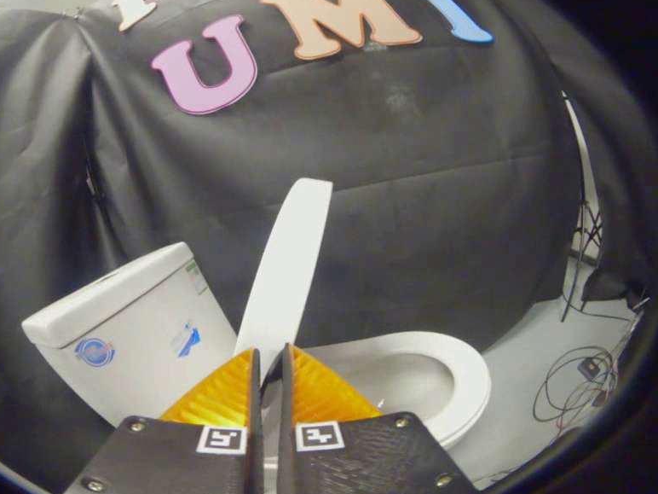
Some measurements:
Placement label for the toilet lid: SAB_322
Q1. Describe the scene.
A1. A gripper with orange fingers points toward a white toilet with its lid raised. Black fabric hangs behind it with large coloured letters attached near the top. Dark cables lie on the pale floor to the right.

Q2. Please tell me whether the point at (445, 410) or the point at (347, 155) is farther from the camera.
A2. The point at (347, 155) is further away.

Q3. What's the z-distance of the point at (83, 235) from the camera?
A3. Its depth is about 0.524 m.

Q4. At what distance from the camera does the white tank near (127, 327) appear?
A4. Looks like 0.271 m.

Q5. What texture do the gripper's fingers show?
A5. Ridged, with parallel ribs

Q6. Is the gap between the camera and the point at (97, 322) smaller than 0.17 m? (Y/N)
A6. N

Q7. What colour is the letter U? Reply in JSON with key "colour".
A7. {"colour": "purple"}

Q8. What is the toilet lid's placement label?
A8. SAB_322

